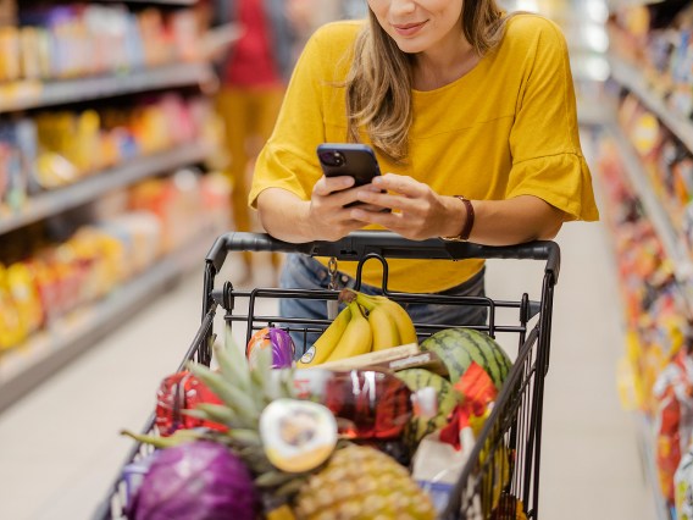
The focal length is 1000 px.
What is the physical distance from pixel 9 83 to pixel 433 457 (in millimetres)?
2975

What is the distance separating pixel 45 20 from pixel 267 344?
10.3 feet

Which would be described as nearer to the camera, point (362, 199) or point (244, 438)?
point (244, 438)

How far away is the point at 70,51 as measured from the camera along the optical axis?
408cm

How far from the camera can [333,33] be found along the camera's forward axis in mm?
1649

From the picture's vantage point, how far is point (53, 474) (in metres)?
3.00

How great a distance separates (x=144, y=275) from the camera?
4.83m

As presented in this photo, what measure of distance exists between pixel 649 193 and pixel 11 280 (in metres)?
2.31

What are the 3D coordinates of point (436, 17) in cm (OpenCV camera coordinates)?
(13, -34, 143)

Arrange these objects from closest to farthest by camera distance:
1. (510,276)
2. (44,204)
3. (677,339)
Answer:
(677,339), (44,204), (510,276)

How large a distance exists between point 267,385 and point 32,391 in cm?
285

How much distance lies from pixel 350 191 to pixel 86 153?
10.6 feet

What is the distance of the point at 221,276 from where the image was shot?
526cm

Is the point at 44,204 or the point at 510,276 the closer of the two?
the point at 44,204

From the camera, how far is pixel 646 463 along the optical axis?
117 inches

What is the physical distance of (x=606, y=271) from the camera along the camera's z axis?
531 centimetres

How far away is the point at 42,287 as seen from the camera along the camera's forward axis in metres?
3.73

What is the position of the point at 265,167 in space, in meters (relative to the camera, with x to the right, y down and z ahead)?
(-0.13, -0.15, 1.60)

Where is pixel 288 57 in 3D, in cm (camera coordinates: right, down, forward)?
(-30, -105, 524)

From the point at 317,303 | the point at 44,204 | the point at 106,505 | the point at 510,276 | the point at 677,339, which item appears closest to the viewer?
the point at 106,505

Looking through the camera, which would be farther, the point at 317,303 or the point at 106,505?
the point at 317,303

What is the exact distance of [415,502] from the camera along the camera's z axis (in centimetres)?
97

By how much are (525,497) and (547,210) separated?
411 mm
